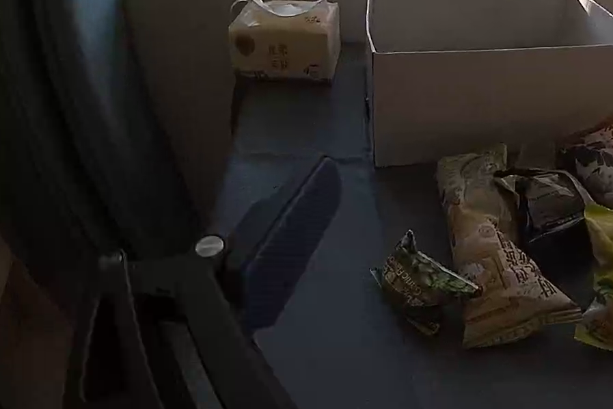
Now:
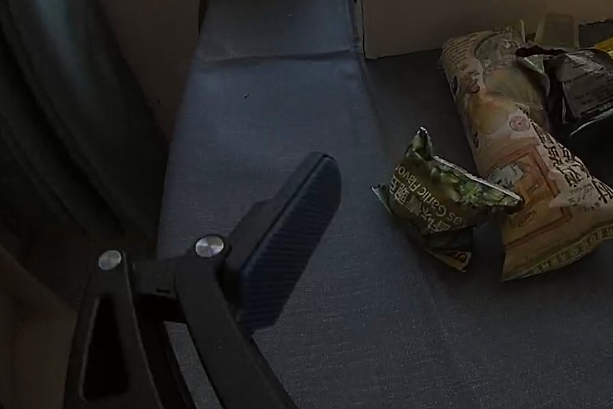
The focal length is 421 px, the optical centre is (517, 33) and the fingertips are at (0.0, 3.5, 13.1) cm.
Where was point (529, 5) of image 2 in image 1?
[520, 124]
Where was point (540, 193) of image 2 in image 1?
[495, 285]
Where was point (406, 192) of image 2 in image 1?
[394, 275]
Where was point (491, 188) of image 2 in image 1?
[457, 278]
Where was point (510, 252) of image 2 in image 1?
[468, 327]
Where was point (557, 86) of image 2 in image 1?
[524, 202]
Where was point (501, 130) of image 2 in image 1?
[472, 235]
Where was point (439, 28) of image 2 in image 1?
[438, 144]
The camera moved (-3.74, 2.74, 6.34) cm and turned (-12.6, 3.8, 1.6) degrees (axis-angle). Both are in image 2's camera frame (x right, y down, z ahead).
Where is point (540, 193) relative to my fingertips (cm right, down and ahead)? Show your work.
Match in image 1: (495, 285)
Lens distortion: significant, but it mostly cancels in the depth
Corrected for the turn = (495, 285) rotated by (12.6, -3.8, -1.6) degrees = (475, 174)
Disparity in x = 475 - 540 = -65 px
Pixels from centre = 475 - 517 = -42 px
Depth = (focal length * move right - pixels from centre * move ahead) / disparity = (421 * (-3.74) - (-42) * 6.34) / (-65) = (-1574.54 - (-266.28)) / (-65) = -1308.26 / (-65) = 20.1 cm
Right of the camera ≈ 1.2 cm
Down from the camera ≈ 8.0 cm
From the fingertips = (right, down, depth) - fingertips = (1.2, 8.0, 20.1) - (0.0, 3.5, 13.1) = (1.2, 4.5, 7.0) cm
Would closing now pinch that exact spot? no
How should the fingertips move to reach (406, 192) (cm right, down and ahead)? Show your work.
Match in image 1: (394, 275)
Lens distortion: too large to triangulate
Depth ≈ 19.0 cm
Right of the camera ≈ -5.4 cm
Down from the camera ≈ 7.8 cm
From the fingertips = (right, down, depth) - fingertips = (-5.4, 7.8, 19.0) - (0.0, 3.5, 13.1) = (-5.4, 4.3, 5.9) cm
Would closing now pinch that exact spot? no
